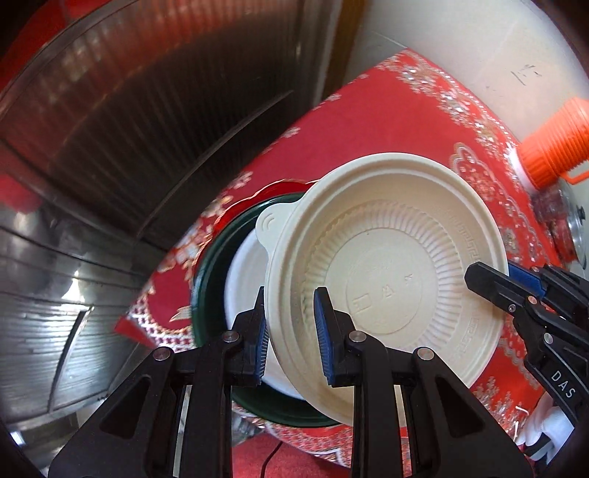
> The cream bowl at column 383, row 272: more than 200 millimetres from the lens or not? (Y/N)
N
> The red plate at column 272, row 189 is how far from the camera?
193 millimetres
> Checking: how far is the spot at pixel column 169, row 360 from my camera right now?
62 millimetres
> So how far away from us is the spot at pixel column 472, row 175 in this picture?
287 millimetres
> Which is closer to where the photo was taken from, the spot at pixel column 153, row 355 or the white bowl at column 243, row 283?
The spot at pixel column 153, row 355
> The spot at pixel column 122, row 302 closer than the spot at pixel column 395, row 318? (Y/N)
N
> How far does the camera sit from the dark green plate at column 210, row 279?
146 millimetres
> Say the depth of the spot at pixel column 295, row 348.
91 millimetres
